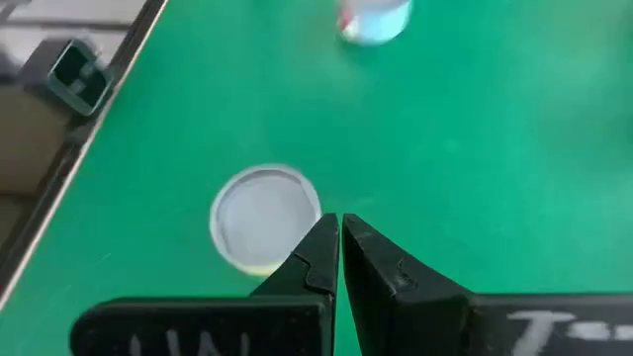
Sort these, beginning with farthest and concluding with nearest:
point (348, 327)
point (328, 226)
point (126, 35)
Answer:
point (126, 35) > point (348, 327) > point (328, 226)

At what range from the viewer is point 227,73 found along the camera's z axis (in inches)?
10.99

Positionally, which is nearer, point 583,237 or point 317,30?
point 583,237

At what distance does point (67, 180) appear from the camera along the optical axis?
0.241 meters

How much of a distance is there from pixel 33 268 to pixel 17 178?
0.077 metres

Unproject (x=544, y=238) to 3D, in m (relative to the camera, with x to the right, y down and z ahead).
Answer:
(0.145, 0.038, 0.202)

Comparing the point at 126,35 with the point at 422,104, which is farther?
the point at 126,35

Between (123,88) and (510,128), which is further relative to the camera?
(123,88)

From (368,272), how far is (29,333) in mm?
232

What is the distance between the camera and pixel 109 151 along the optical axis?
0.250 meters

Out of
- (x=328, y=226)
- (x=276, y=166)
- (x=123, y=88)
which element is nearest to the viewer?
(x=328, y=226)

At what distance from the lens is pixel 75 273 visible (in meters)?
0.210

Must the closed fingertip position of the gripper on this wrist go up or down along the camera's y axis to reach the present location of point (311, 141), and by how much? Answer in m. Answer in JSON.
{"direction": "up", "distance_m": 0.046}

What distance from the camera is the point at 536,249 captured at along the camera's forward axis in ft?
0.654

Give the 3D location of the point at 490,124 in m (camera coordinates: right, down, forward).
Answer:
(0.131, -0.041, 0.242)

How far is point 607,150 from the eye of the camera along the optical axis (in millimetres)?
226

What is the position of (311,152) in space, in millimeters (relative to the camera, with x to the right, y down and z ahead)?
(-2, -19, 239)

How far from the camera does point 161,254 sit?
8.31 inches

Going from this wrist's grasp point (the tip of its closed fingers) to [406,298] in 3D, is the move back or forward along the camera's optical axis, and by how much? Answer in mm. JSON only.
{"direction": "back", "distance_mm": 51}

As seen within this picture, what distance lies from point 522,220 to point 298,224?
0.145 m

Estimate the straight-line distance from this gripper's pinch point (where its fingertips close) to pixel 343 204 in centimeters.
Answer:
11.0

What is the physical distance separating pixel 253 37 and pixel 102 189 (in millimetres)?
181

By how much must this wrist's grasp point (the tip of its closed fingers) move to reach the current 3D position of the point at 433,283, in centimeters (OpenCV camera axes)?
(1.3, 0.2, -4.6)

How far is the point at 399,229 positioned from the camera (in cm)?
20.9

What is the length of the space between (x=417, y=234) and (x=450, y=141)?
0.252ft

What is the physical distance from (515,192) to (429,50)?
13.9cm

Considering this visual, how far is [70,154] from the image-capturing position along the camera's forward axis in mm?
251
